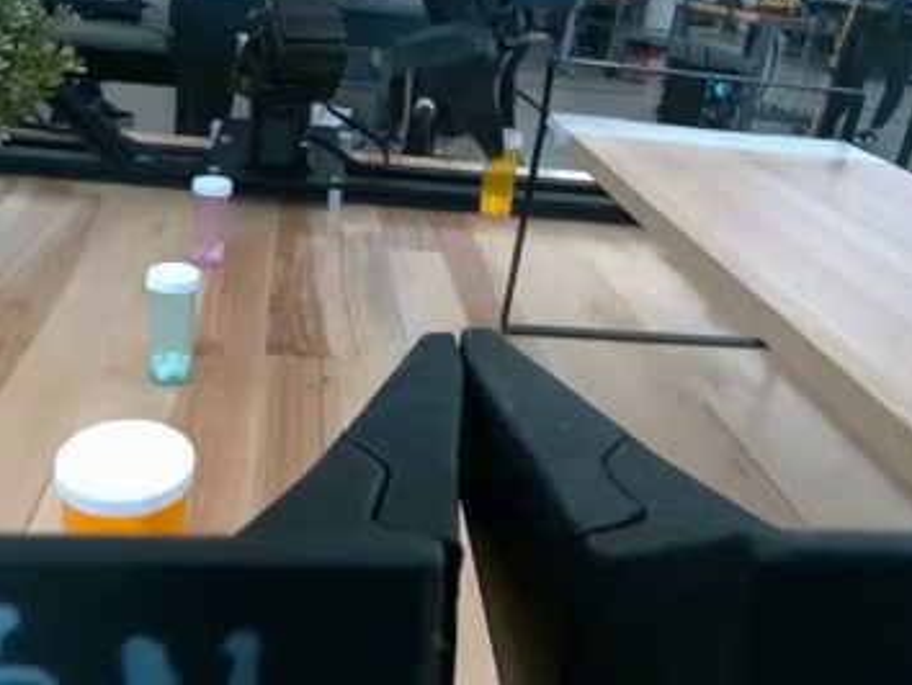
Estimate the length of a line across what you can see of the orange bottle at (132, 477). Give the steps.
Actual span ≈ 4.4 cm
Edges: (52, 477), (194, 477)
Apparent span = 194 - 52 = 142 px
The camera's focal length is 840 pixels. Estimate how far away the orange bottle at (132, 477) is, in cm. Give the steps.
Depth = focal length × actual span / apparent span = 840 × 4.4 / 142 = 26.0 cm
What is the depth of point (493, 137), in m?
0.58
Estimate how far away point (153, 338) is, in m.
0.44
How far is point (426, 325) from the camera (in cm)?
54.6
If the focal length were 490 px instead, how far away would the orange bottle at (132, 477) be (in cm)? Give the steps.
Depth = focal length × actual span / apparent span = 490 × 4.4 / 142 = 15.2 cm
